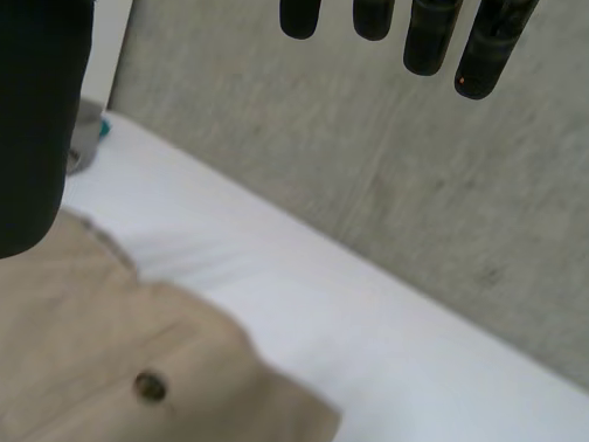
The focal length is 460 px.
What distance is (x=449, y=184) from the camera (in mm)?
628

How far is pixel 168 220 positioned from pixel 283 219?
0.706ft

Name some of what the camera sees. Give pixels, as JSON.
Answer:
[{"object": "cloth", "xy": [89, 368]}]

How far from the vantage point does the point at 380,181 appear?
67.7cm

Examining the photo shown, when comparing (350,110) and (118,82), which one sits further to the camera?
(118,82)

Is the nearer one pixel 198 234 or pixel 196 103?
pixel 198 234

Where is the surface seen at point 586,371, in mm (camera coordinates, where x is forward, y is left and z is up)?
(577, -357, -183)

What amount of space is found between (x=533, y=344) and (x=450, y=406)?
23.3 centimetres

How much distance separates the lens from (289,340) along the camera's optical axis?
432mm

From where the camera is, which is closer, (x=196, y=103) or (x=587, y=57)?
(x=587, y=57)

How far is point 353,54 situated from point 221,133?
274 millimetres

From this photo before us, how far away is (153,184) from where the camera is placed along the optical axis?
65.3cm

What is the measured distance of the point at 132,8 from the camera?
871mm

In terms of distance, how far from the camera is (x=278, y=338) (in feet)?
1.40

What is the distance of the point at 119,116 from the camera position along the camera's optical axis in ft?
3.04

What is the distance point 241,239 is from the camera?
1.968 feet

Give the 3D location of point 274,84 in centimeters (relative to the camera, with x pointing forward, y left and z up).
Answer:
(74.3, 3.4, 22.3)

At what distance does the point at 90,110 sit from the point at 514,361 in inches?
27.71
